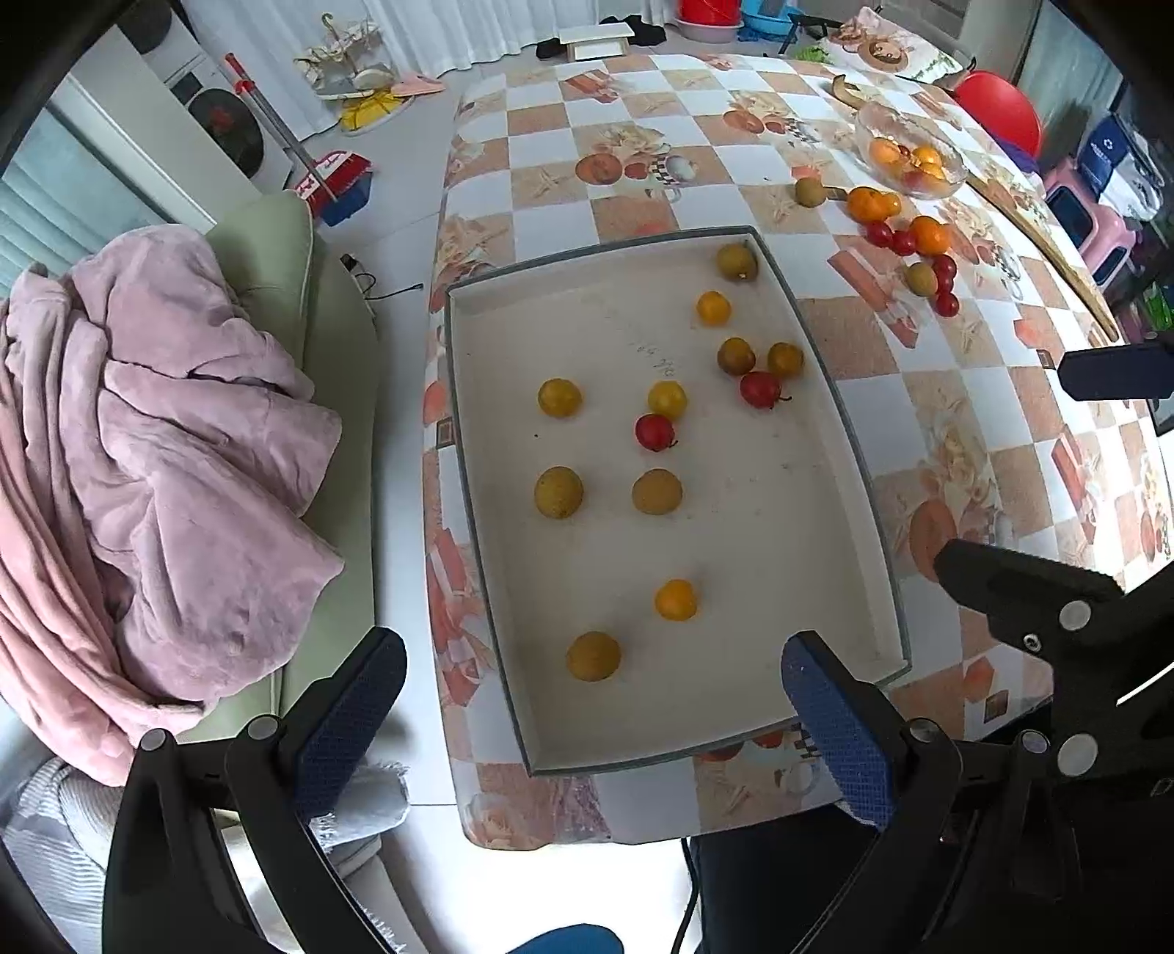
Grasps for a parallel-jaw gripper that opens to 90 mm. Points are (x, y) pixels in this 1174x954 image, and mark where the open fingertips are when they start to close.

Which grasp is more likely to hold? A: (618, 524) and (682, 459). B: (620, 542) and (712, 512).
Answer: A

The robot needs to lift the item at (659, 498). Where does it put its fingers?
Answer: [[613, 488], [698, 503]]

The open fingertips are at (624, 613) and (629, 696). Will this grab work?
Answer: No

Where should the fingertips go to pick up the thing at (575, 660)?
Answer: [[558, 629], [632, 681]]

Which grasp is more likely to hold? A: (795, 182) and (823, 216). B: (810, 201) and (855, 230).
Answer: A

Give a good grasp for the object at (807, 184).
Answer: [[781, 187], [834, 209]]

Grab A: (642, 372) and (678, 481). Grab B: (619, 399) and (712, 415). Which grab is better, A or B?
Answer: B

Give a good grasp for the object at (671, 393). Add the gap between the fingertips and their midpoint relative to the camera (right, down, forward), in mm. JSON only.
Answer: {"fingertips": [[619, 415], [701, 428]], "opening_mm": 47, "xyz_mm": [39, -46, 254]}

